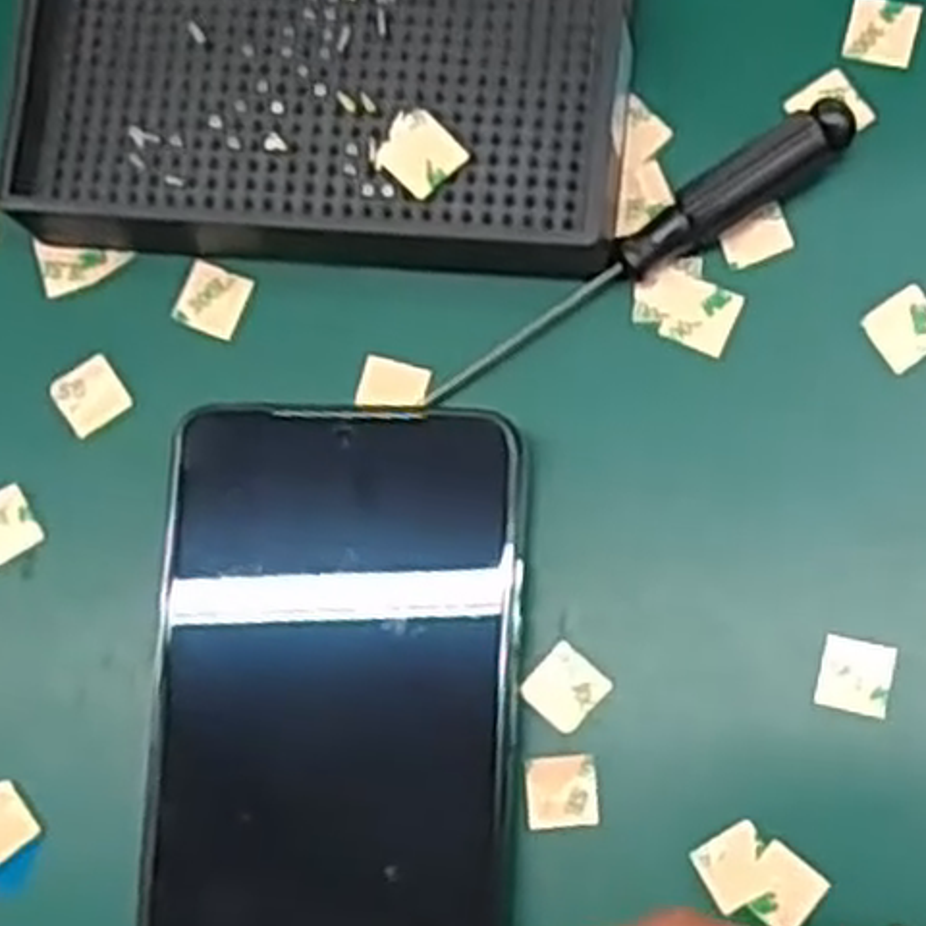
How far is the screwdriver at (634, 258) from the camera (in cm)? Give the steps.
Edges: (425, 399), (855, 111)
True size across the view ≈ 11.6 cm
Apparent size = √((855 - 425)² + (399 - 111)²) = 518 px
Focal length ≈ 1400 px
Distance from the camera = focal length · true size / apparent size = 1400 · 11.6 / 518 = 31.4 cm
